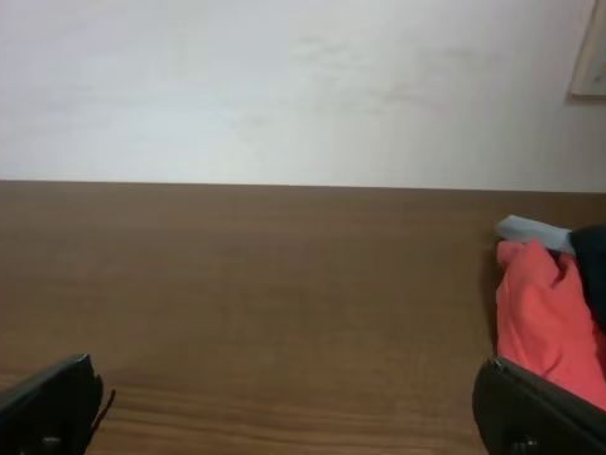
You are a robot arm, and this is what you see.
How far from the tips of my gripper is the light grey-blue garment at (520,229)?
42.0 cm

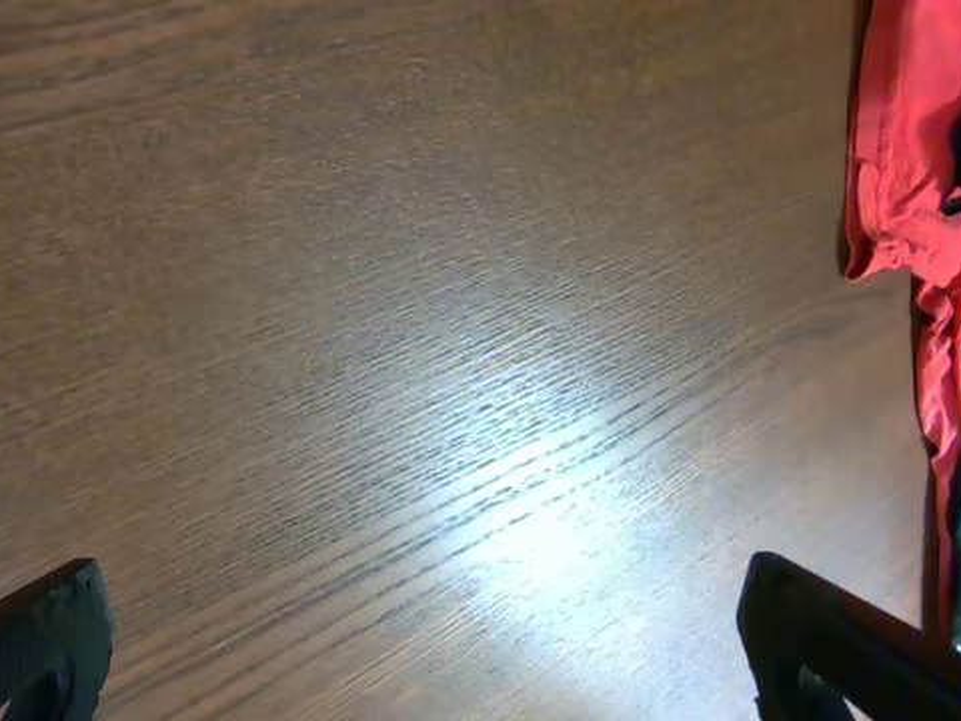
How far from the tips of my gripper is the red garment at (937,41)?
31.0 cm

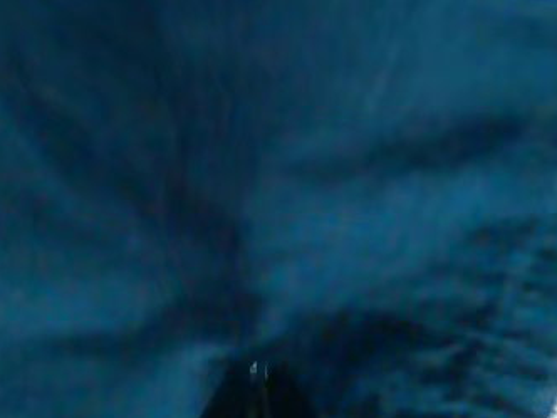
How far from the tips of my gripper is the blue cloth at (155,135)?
5.2 cm

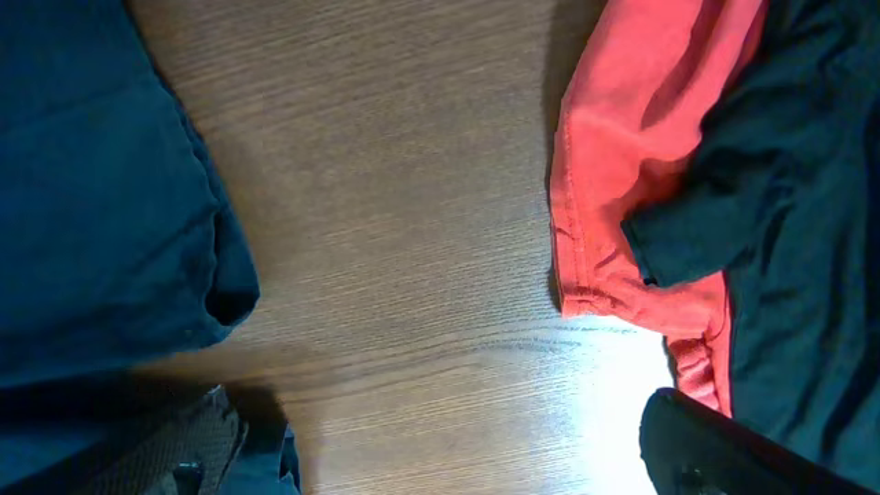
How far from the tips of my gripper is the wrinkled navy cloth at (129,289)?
25.0 cm

